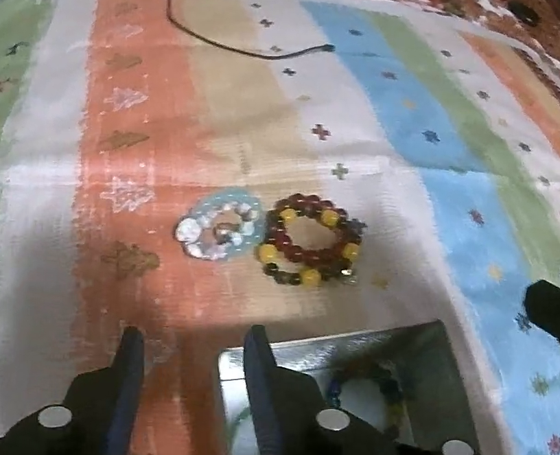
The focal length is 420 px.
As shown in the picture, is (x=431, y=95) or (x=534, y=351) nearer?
(x=534, y=351)

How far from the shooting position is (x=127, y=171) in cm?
33.1

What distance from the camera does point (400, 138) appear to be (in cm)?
44.5

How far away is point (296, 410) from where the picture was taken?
8.1 centimetres

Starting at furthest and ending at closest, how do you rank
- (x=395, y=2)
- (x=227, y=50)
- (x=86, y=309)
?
(x=395, y=2) > (x=227, y=50) > (x=86, y=309)

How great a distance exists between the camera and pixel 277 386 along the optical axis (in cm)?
9.0

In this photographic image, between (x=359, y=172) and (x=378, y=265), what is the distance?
9.6 centimetres

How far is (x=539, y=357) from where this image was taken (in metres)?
0.316

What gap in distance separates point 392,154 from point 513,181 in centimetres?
17.7

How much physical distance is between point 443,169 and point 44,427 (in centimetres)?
43.6

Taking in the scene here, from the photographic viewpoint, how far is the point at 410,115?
478mm

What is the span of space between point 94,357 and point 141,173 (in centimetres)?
16.4

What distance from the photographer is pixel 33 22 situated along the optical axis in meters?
0.441

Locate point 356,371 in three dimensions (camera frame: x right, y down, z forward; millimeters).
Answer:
(55, 96, 272)

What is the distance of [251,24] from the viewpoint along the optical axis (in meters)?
0.528

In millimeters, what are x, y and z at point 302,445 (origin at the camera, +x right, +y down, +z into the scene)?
(6, 40, 71)

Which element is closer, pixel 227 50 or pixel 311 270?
pixel 311 270
